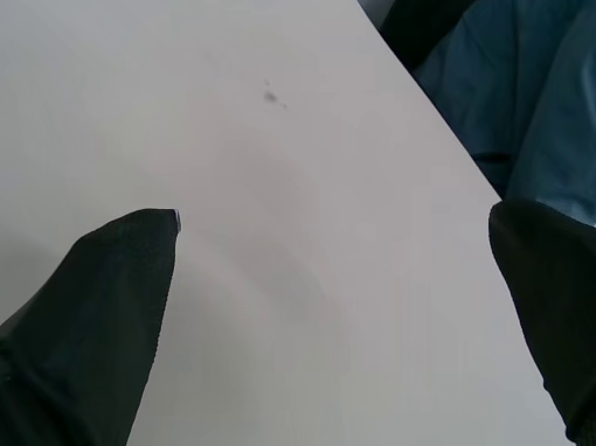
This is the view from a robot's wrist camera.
Question: What depth would a depth sensor at the camera report for the spot at pixel 133,418 in inches? Tell me briefly.
Answer: 3.2 inches or so.

Question: Of the spot at pixel 551,60 and the spot at pixel 316,258, which lies nearer to the camera? Answer in a sentence.
Answer: The spot at pixel 316,258 is nearer.

Question: depth of the spot at pixel 535,133
[inches] Answer in a sentence.
Answer: It's 20.8 inches away.

Question: which of the spot at pixel 92,278 and the spot at pixel 547,153 does the camera see from farther away
Answer in a sentence.
Answer: That's the spot at pixel 547,153.

Question: Say the depth of the spot at pixel 84,263. [inches] Answer in a sentence.
Answer: It's 2.8 inches away.

